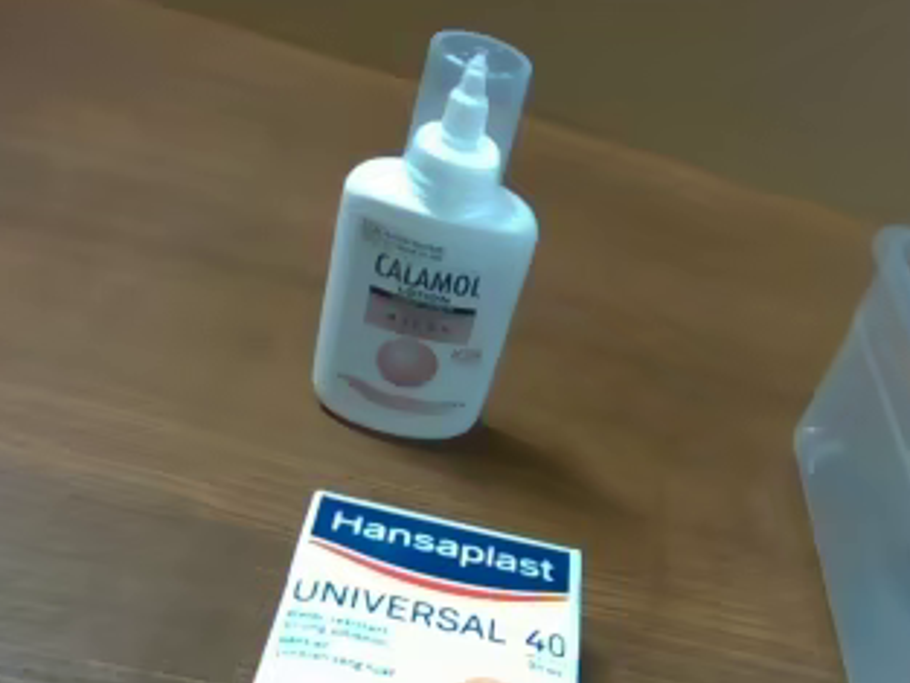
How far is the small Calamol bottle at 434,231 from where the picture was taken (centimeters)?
28.7 centimeters
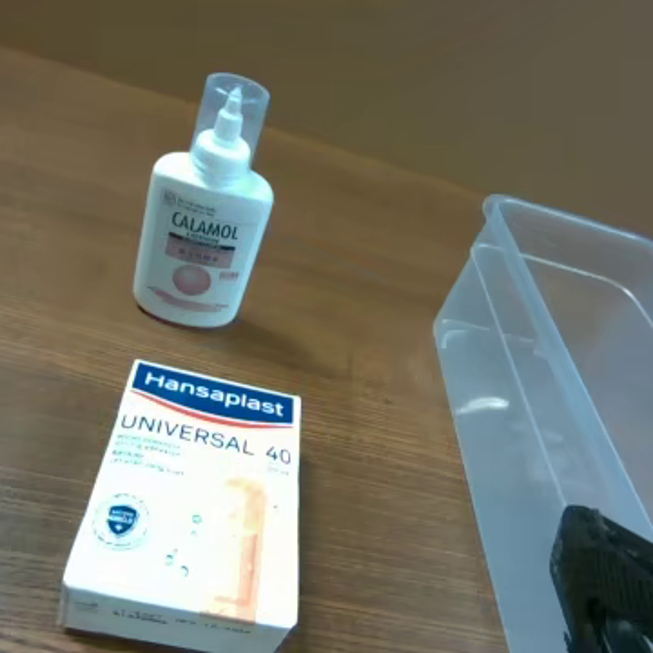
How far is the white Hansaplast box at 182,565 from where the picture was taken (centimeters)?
20.6 centimeters
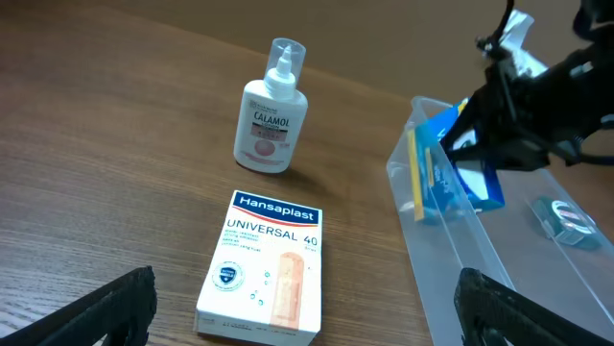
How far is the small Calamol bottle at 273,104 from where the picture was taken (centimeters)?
28.7 centimeters
